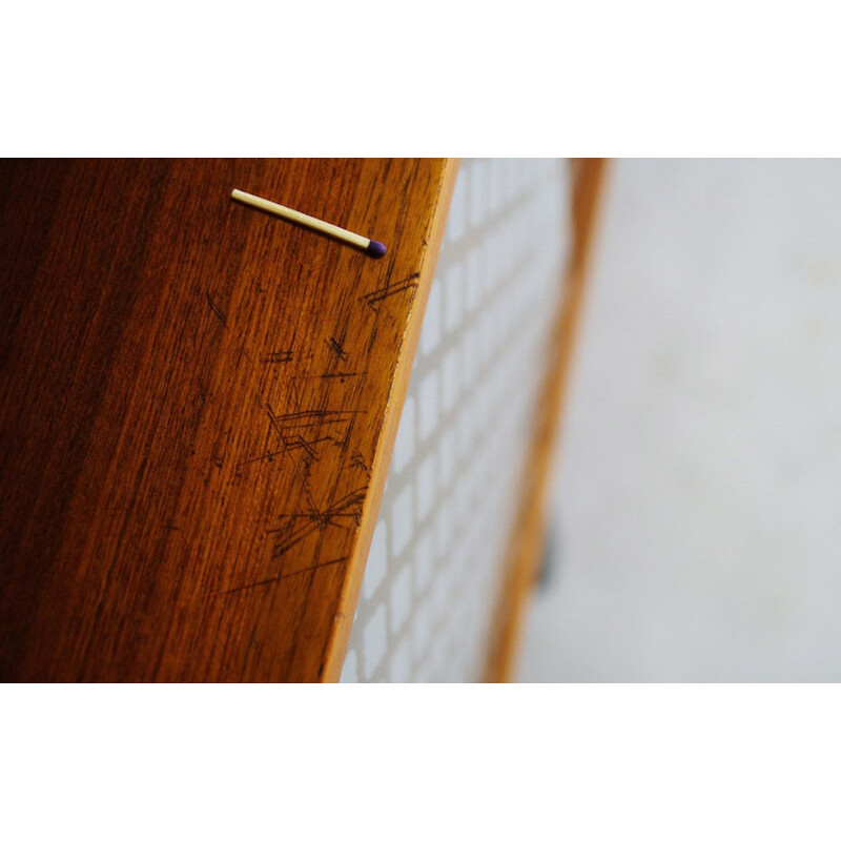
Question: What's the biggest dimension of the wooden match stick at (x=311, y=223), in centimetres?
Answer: 4.3 centimetres

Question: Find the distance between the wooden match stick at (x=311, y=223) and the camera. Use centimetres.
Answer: 28.0 centimetres

